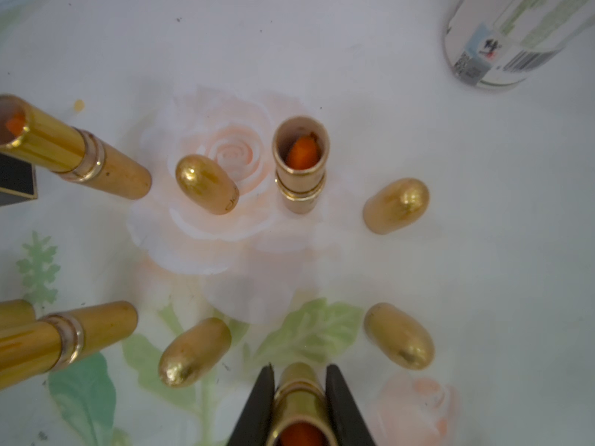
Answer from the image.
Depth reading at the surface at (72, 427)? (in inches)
4.7 in
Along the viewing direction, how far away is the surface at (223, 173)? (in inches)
4.4 in
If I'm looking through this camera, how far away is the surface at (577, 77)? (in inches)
5.3 in
